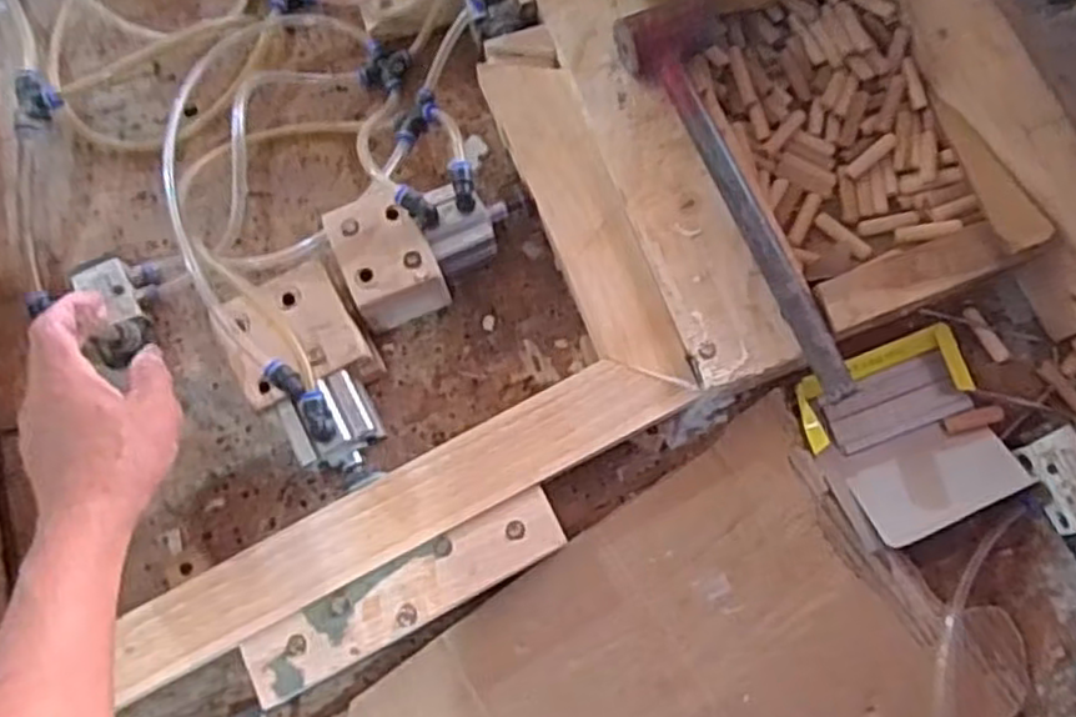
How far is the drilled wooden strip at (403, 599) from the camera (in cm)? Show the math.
Edge pixels: (251, 681), (555, 513)
Real size: about 22.5 cm
Size in pixels = sqrt((555 - 251)^2 + (681 - 513)^2) = 347 px
Focal length: about 860 px
Distance = focal length * real size / size in pixels = 860 * 22.5 / 347 = 55.8 cm
